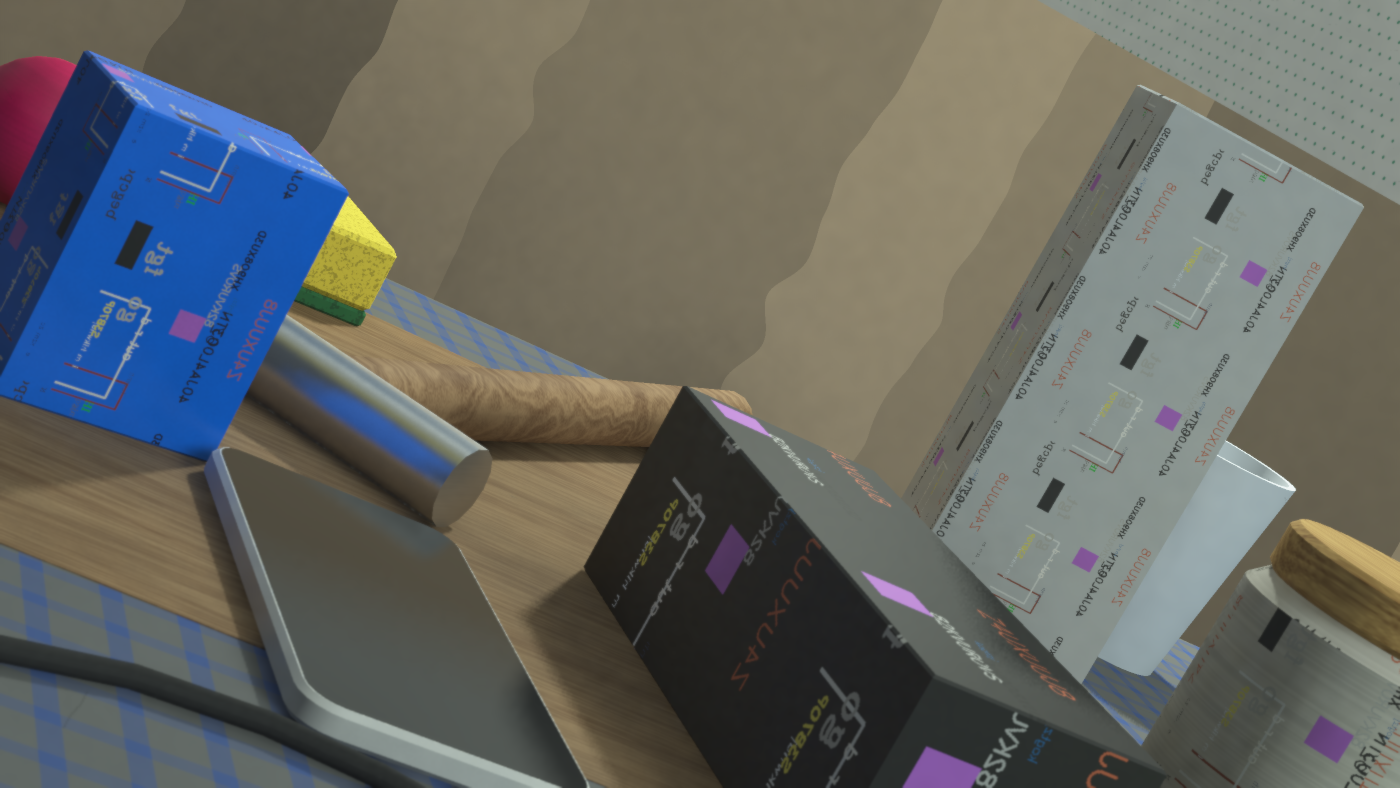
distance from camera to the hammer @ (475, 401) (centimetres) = 84.4
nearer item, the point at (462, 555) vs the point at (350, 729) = point at (350, 729)
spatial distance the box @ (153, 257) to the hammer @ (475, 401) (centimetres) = 18.9
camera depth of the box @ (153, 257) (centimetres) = 67.1
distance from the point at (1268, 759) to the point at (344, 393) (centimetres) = 28.4
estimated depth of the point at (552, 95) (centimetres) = 130.0
